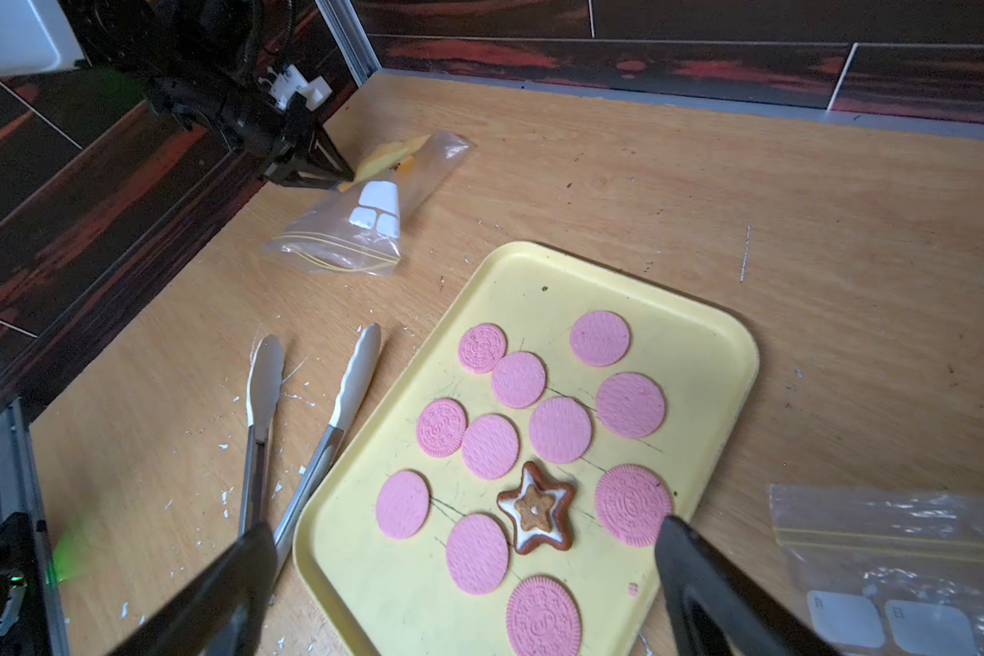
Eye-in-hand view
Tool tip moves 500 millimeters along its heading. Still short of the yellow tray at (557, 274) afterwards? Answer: No.
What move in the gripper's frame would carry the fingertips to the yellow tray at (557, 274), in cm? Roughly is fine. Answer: 8 centimeters to the right / 3 centimeters down / 26 centimeters forward.
